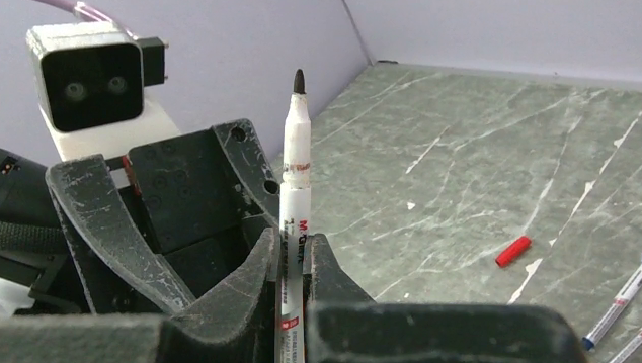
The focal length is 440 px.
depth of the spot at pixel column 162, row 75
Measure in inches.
Its depth is about 8.3 inches.
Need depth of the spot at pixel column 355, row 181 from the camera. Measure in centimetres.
67.8 centimetres, roughly.
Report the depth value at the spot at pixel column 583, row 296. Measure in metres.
0.412 metres.
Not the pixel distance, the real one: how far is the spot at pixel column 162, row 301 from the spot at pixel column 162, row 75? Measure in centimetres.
About 11.3 centimetres, straight-line.
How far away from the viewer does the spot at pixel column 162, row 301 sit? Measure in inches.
5.9 inches.
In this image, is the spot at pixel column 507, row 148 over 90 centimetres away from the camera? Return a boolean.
False
